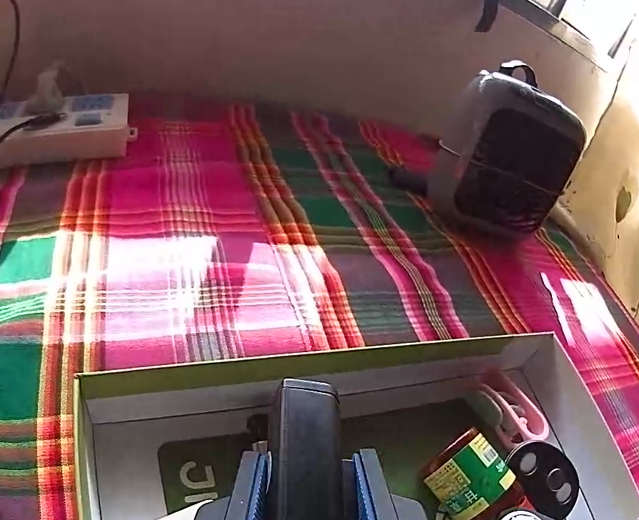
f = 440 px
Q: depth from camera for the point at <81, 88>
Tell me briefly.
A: It's 348 millimetres away.
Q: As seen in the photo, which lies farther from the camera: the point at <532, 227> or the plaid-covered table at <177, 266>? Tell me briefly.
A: The point at <532, 227>.
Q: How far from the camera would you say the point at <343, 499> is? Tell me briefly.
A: Roughly 98 millimetres.
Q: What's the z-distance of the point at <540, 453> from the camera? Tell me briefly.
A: The camera is 175 millimetres from the point at <540, 453>.
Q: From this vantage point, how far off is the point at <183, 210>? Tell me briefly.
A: 270 millimetres from the camera.
